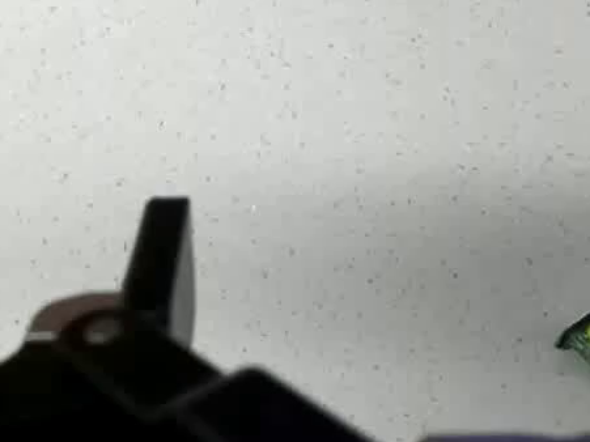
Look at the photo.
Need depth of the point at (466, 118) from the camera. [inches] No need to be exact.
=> Around 19 in.
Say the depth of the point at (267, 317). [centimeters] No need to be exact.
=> About 54 cm.
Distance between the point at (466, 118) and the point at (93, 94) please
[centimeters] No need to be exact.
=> Roughly 20 cm.
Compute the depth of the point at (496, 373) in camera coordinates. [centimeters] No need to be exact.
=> Close to 53 cm.
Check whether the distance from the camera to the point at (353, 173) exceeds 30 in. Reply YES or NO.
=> NO
